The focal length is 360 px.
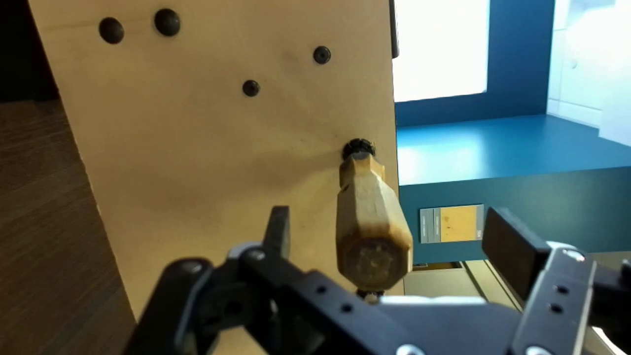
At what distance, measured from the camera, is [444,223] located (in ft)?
7.42

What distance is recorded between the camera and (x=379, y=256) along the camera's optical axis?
159 millimetres

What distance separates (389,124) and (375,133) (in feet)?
0.05

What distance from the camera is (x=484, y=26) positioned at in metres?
3.42

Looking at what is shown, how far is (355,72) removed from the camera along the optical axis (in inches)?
11.93

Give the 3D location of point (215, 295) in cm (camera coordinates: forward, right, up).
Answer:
(10.9, -3.1, -3.5)

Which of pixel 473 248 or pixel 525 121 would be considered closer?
pixel 473 248

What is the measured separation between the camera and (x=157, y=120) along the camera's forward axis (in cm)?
33.1

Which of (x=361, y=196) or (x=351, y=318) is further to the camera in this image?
(x=361, y=196)

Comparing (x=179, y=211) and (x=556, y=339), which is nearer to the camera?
(x=556, y=339)

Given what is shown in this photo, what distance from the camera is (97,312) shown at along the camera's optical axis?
116.2 centimetres

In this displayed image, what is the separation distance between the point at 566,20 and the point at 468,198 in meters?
2.11

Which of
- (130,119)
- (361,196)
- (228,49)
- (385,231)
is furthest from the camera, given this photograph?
(130,119)

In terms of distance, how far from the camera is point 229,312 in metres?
0.12

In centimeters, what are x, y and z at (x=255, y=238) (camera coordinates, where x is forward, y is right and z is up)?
(36.5, -6.3, -6.0)

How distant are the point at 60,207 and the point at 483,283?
344.7cm

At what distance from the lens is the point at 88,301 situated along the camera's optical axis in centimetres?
112.7

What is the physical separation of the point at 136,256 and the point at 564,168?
2.41 metres

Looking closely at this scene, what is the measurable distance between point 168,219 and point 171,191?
0.03m

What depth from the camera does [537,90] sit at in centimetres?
350.0

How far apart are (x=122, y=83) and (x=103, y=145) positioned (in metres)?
0.06

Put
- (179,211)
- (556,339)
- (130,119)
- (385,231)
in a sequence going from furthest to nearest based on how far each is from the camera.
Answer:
1. (179,211)
2. (130,119)
3. (385,231)
4. (556,339)

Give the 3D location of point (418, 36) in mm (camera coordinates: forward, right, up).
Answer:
(3567, 988, 1403)
